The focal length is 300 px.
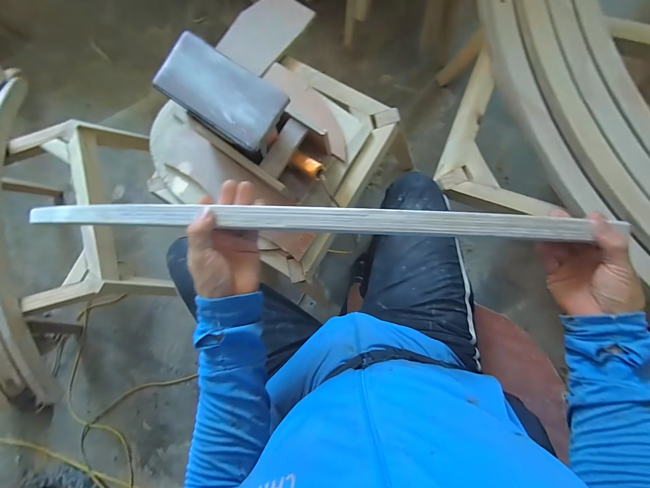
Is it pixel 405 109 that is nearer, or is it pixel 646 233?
pixel 646 233

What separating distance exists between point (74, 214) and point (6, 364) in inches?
24.11

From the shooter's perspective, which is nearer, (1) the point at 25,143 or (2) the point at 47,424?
(1) the point at 25,143

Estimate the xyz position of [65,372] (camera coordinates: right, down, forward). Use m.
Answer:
(-0.995, 0.494, 1.142)

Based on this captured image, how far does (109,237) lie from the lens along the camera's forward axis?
76.9cm

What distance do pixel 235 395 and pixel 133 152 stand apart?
1.19m

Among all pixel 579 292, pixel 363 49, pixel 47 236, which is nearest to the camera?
pixel 579 292

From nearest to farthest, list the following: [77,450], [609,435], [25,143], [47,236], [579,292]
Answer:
[609,435] → [579,292] → [25,143] → [77,450] → [47,236]

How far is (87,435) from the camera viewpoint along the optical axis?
109.5 centimetres

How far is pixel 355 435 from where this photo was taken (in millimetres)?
234

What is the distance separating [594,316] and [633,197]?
0.34m

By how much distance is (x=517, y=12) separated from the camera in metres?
0.59

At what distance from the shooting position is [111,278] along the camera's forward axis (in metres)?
0.75

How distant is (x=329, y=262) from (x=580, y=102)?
755mm

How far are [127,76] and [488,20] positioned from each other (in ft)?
4.38

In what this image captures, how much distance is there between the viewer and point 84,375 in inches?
44.72

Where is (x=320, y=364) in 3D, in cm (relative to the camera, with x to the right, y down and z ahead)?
(-0.7, 17.6, 43.6)

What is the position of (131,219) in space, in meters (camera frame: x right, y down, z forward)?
(-0.241, -0.031, 0.372)

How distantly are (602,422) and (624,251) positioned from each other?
19.2 centimetres

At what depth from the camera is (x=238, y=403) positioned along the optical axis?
1.110 ft

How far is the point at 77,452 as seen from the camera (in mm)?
1102

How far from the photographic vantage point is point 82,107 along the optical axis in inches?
44.79

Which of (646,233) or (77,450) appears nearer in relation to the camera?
(646,233)
